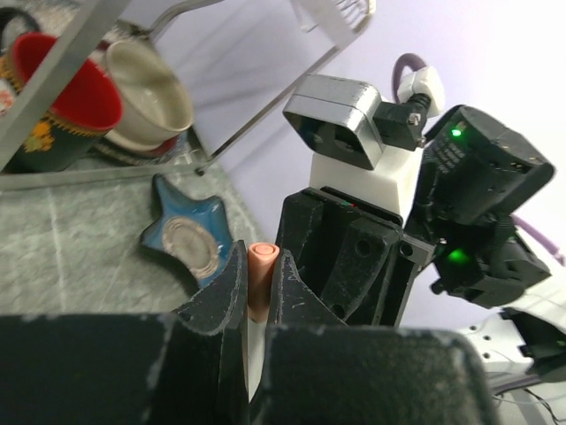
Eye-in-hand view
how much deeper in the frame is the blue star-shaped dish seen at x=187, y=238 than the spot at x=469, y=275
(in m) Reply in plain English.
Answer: The range offset of the blue star-shaped dish seen at x=187, y=238 beyond the spot at x=469, y=275 is 0.289 m.
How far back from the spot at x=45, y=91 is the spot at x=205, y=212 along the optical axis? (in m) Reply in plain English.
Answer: Behind the spot at x=45, y=91, at a greater camera distance, sits the spot at x=205, y=212, by 0.326 m.
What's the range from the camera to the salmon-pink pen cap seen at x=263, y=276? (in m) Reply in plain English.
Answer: The camera depth at the salmon-pink pen cap seen at x=263, y=276 is 0.107 m.
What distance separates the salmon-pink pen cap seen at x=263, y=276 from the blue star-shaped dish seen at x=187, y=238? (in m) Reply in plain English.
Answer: The distance of the salmon-pink pen cap seen at x=263, y=276 from the blue star-shaped dish seen at x=187, y=238 is about 0.454 m.
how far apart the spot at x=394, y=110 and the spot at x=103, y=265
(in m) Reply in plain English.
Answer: The distance separating the spot at x=394, y=110 and the spot at x=103, y=265 is roughly 0.383 m.
